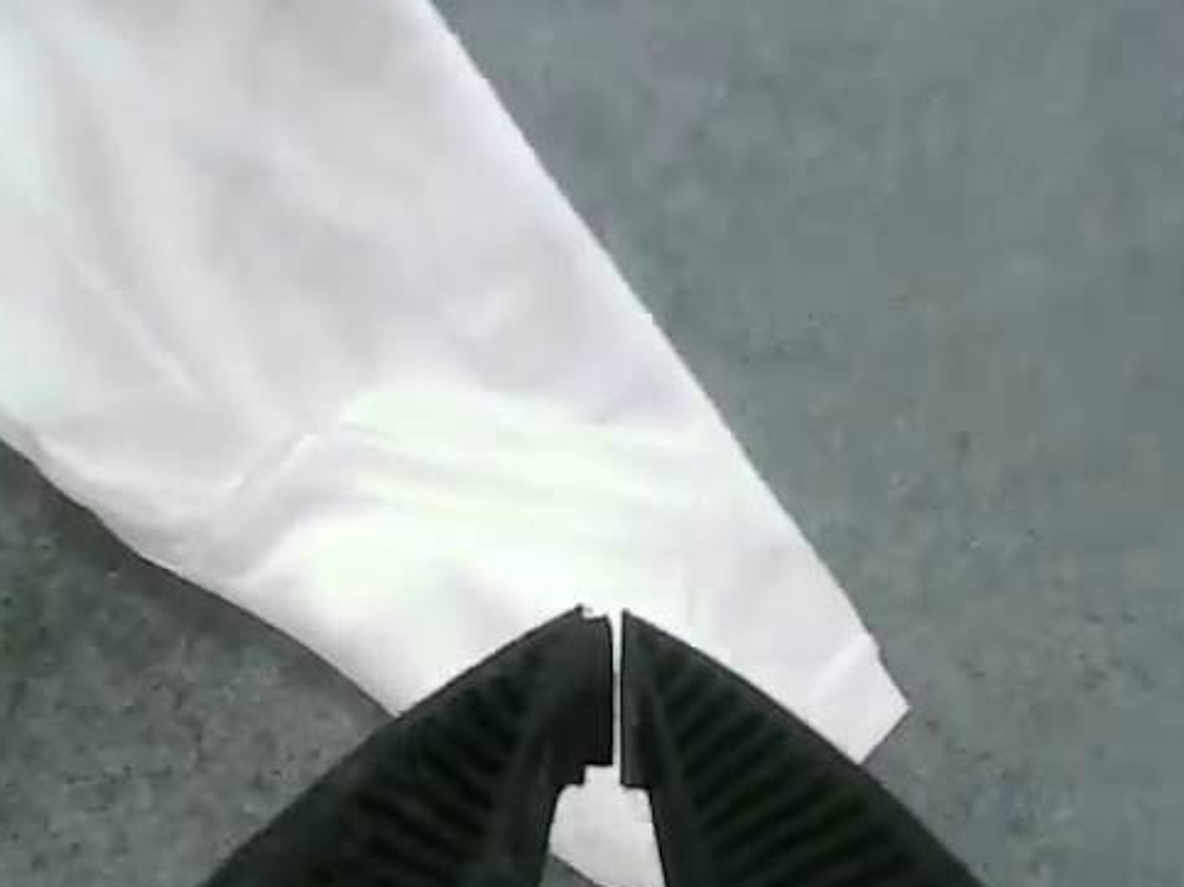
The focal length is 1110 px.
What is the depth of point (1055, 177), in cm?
35.6
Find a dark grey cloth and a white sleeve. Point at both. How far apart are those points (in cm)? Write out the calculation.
Dark grey cloth: pixel (944, 189), depth ≈ 34.3 cm
White sleeve: pixel (253, 265), depth ≈ 27.7 cm
Difference across the image ≈ 19.1 cm
Depth difference = 34.3 − 27.7 = 6.6 cm
Distance = √(difference across the image² + depth difference²) = √(19.1² + 6.6²) = 20.2 cm
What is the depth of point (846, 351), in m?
0.33
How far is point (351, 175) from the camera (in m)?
0.29
